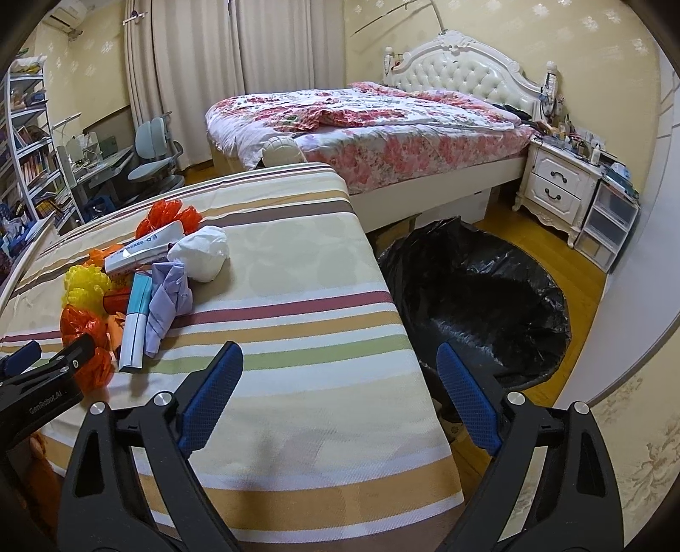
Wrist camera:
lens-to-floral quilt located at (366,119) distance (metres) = 0.744
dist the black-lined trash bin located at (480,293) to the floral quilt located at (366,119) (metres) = 0.665
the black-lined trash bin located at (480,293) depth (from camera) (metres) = 0.370
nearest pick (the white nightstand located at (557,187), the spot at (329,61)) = white nightstand located at (557,187)
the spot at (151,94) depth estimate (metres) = 1.604
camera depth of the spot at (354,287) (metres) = 0.204
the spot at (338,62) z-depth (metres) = 2.443
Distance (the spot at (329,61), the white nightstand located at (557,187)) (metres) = 2.792
